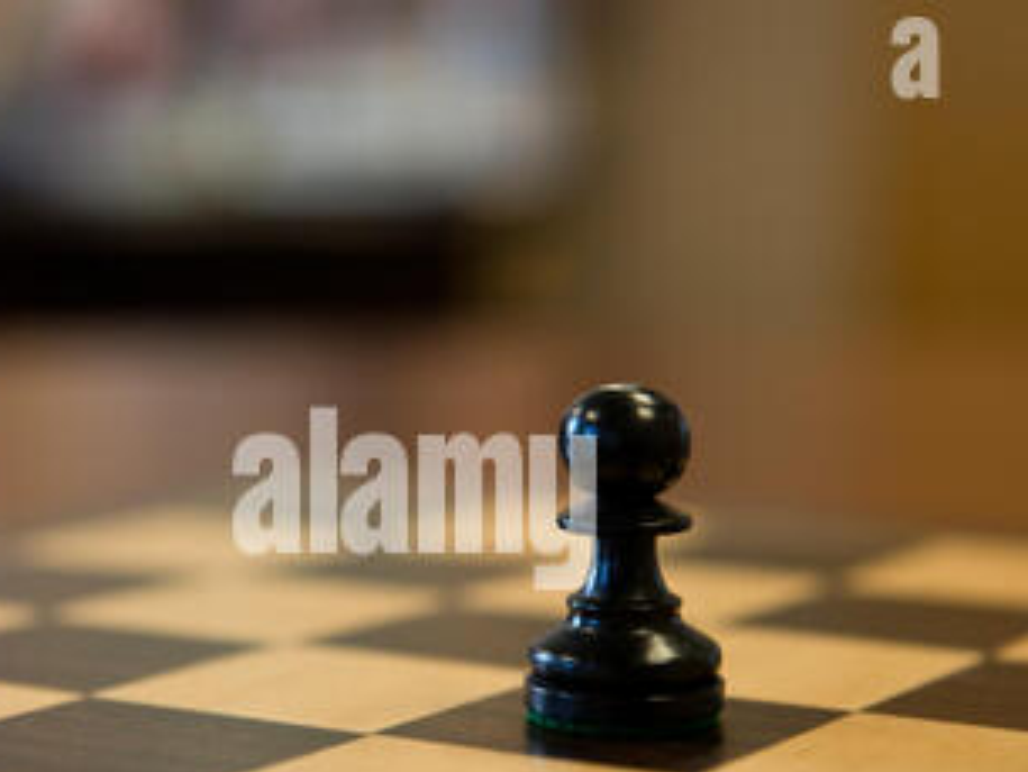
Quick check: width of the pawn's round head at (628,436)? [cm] Maybe 1.8 cm.
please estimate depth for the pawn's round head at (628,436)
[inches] Close to 18.5 in.
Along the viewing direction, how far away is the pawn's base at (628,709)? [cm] 46.6 cm.
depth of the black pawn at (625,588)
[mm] Its depth is about 481 mm.
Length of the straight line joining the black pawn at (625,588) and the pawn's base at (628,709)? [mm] Estimated: 22 mm.
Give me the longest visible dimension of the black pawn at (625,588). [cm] around 4.9 cm
